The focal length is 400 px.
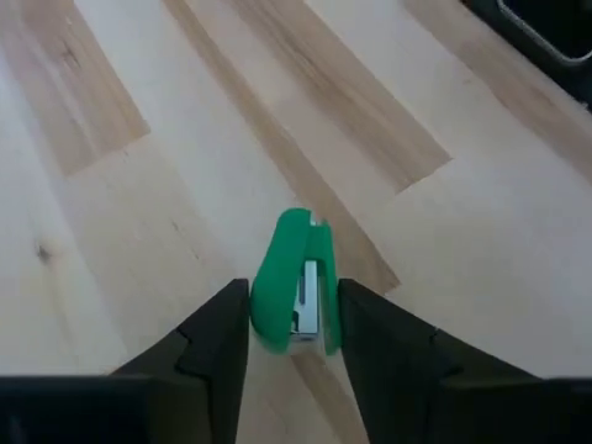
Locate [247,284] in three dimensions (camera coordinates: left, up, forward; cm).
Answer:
(1.3, -1.6, 10.2)

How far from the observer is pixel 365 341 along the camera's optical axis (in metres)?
0.086

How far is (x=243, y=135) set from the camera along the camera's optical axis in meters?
0.153

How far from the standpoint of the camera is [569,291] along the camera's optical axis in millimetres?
132

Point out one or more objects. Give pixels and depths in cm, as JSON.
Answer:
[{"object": "small green stapler", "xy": [291, 278], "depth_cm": 10.2}]

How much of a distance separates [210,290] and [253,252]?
1.9cm

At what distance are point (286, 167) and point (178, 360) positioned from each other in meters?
0.098

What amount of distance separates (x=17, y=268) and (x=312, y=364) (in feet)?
0.352

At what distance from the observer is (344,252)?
5.36 inches

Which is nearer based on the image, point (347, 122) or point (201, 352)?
point (201, 352)

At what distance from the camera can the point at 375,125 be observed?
15.5cm

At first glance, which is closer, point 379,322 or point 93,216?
point 379,322

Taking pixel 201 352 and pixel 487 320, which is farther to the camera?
pixel 487 320

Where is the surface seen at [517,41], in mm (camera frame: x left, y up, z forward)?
(-86, 71, 164)

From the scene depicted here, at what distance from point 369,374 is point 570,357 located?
3.07 inches

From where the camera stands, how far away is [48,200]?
142 millimetres

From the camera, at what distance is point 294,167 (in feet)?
0.485

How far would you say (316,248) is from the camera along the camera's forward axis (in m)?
0.110
